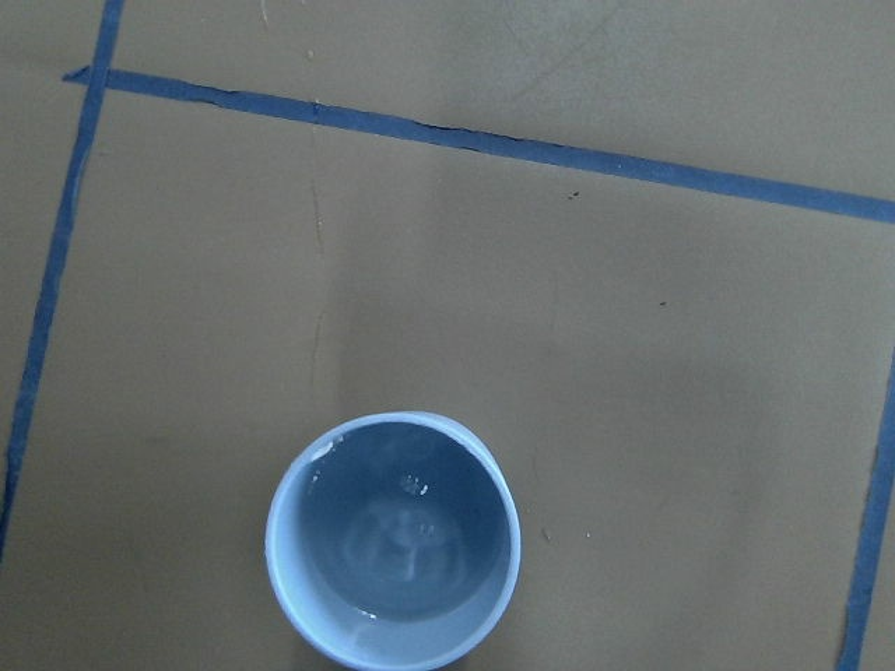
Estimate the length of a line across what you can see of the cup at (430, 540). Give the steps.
Real size ~ 7.8 cm
Edges: (266, 540), (520, 540)
Size in the image = 520 - 266 = 254 px
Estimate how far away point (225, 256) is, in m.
0.311
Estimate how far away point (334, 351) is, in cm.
30.6
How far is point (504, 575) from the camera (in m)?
0.202
